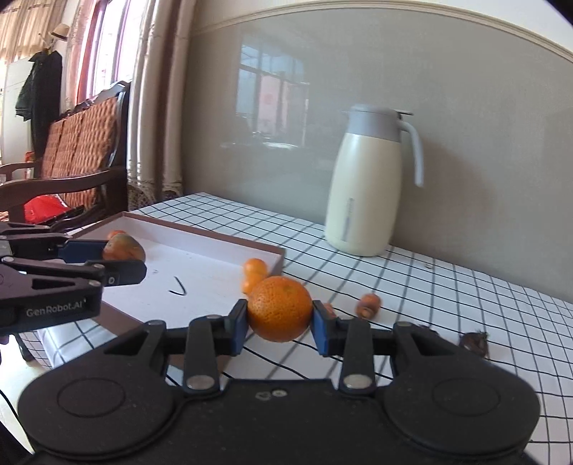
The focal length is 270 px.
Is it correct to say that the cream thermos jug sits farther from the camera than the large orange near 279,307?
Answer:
yes
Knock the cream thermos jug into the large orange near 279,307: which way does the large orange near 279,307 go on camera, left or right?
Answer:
left
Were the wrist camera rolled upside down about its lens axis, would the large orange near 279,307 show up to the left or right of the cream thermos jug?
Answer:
right
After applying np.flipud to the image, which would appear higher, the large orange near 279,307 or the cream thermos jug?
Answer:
the large orange
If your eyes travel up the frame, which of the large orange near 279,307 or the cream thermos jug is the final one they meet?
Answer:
the cream thermos jug
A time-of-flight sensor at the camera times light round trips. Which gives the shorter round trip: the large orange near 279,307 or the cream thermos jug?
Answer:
the large orange
